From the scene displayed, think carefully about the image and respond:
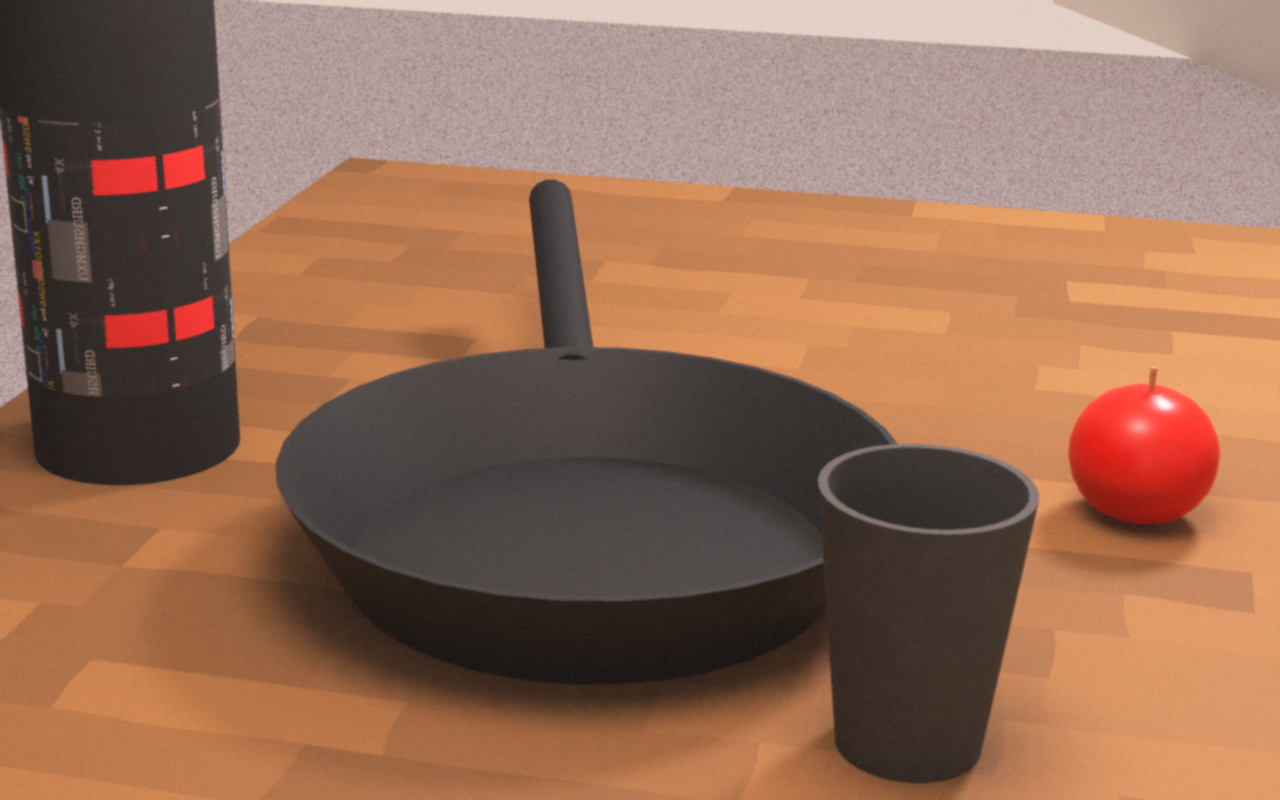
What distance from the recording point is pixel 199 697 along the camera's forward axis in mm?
675

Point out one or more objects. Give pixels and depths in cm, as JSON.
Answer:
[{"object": "pan", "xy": [575, 497], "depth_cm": 82.3}]

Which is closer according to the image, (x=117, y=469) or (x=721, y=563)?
(x=721, y=563)

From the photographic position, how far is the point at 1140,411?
79.4 cm

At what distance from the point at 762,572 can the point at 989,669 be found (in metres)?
0.153

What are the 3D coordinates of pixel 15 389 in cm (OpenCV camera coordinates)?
(-85.2, -1.4, 271.6)

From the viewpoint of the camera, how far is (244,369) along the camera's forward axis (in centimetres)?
96.3

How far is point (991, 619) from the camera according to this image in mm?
612

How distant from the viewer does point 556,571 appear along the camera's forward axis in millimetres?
760

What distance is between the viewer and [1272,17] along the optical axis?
14.958 feet

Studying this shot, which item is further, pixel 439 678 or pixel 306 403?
pixel 306 403

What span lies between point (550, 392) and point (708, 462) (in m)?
0.076

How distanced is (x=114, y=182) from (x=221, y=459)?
13.5 centimetres

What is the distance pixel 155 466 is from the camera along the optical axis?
0.836 metres

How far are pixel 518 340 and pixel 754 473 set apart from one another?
0.212 metres

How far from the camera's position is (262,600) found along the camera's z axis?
2.433 feet

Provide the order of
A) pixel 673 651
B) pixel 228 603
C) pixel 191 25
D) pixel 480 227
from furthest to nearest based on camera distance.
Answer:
1. pixel 480 227
2. pixel 191 25
3. pixel 228 603
4. pixel 673 651

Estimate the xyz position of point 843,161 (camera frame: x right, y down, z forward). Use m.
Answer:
(0.401, -0.470, 3.925)
